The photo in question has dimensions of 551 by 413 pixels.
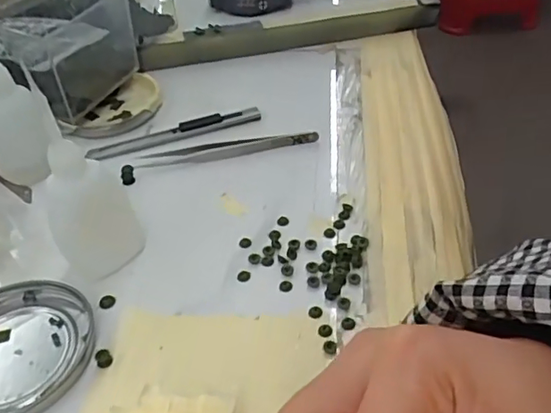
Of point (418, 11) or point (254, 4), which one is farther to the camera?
point (254, 4)

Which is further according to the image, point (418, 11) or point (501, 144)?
point (501, 144)

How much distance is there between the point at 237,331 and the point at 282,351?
0.089ft

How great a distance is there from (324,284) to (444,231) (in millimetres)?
82

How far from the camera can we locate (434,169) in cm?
35.9

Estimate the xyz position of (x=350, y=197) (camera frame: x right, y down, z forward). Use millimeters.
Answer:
(49, -6, 353)

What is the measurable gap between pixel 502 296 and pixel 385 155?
7.33 inches

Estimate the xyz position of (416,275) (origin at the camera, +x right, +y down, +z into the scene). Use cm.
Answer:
(7.9, 3.9, 30.2)

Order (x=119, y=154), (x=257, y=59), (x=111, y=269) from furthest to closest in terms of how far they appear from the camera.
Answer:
(x=257, y=59) → (x=119, y=154) → (x=111, y=269)

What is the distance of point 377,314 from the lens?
0.945ft

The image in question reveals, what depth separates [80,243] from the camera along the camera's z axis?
0.313 metres

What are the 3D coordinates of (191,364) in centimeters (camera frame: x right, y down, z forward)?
(-4.1, 7.8, 28.1)

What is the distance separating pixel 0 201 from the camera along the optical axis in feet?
1.276

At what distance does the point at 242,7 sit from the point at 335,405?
46.8 cm

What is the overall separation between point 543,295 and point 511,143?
182.7cm

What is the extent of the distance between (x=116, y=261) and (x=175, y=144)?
11.4 centimetres

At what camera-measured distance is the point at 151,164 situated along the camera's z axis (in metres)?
0.391

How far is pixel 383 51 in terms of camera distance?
1.592ft

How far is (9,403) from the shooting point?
0.899 ft

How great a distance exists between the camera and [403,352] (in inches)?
6.20

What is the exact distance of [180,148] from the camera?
40.7 cm

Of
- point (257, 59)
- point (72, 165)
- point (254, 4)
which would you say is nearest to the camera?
point (72, 165)

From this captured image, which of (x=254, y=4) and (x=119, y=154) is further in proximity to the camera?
(x=254, y=4)
